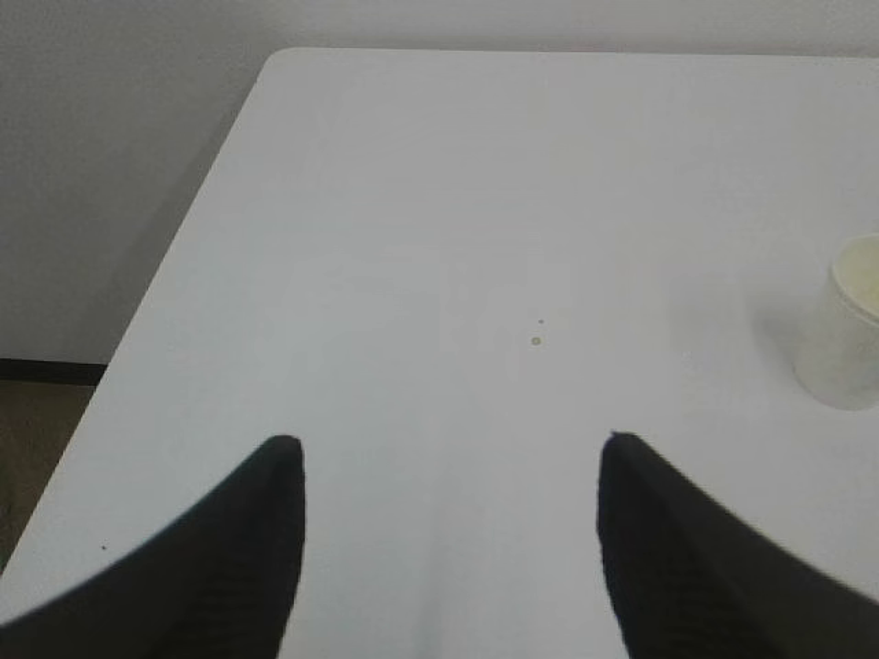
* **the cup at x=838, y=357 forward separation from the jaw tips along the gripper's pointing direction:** 0.247 meters
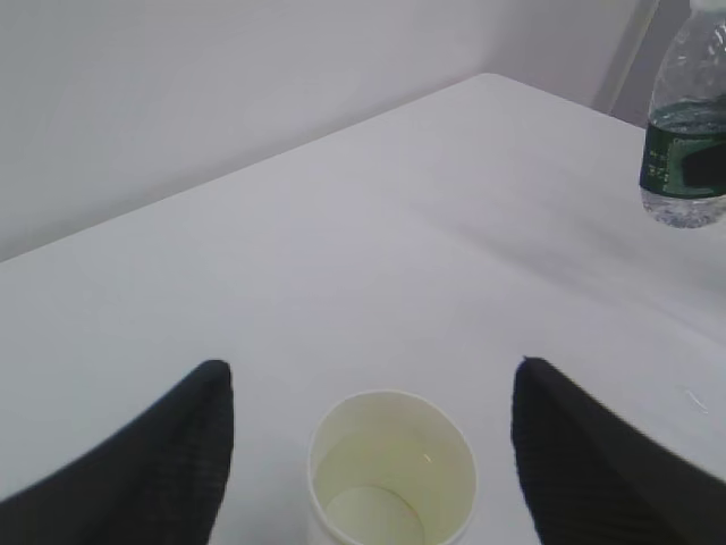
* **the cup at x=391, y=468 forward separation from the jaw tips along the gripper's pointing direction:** 0.122 meters
